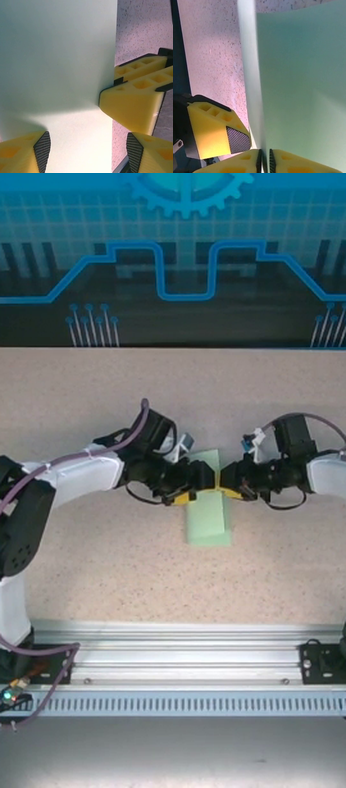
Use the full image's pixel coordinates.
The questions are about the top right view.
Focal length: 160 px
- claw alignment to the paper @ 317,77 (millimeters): 39 right; 31 up
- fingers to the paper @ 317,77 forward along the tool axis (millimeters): 48
